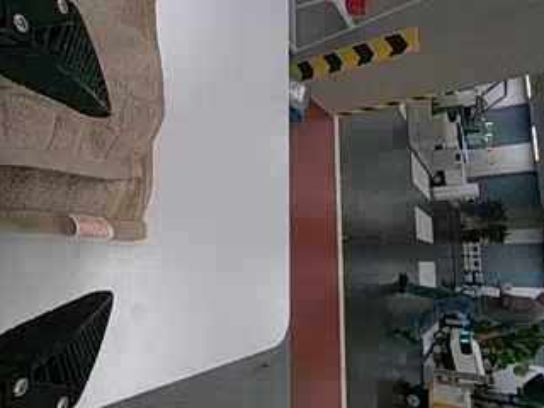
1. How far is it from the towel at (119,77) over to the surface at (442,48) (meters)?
Looks like 2.256 meters.
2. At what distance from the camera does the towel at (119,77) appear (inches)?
Roughly 10.9 inches from the viewpoint.
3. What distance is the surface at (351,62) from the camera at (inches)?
88.2 inches, roughly.
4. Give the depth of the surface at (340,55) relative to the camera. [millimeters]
About 2250 millimeters.
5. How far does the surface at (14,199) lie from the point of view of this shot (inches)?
That's 8.6 inches.
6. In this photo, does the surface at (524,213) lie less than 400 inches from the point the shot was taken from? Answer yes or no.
no
